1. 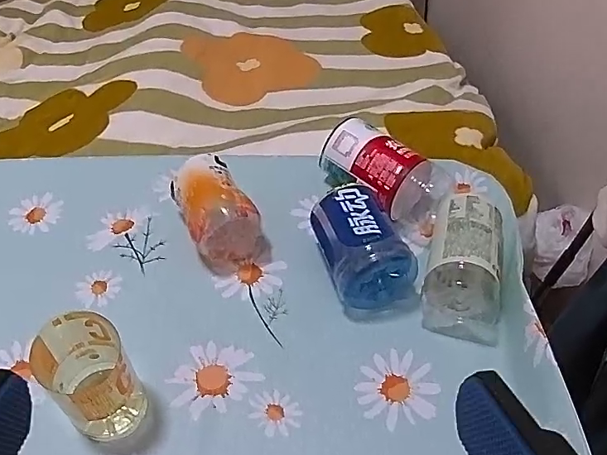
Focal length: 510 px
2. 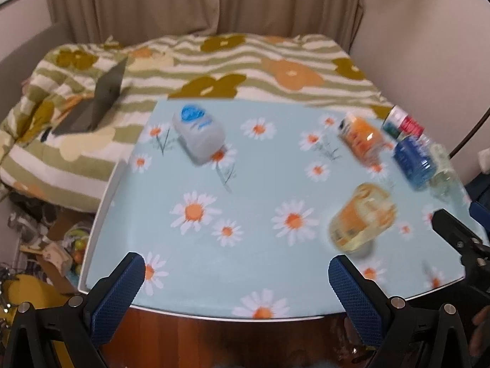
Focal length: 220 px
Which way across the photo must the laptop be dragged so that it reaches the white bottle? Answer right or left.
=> Right.
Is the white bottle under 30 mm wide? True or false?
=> False.
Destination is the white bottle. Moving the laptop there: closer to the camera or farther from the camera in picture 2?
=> Closer.
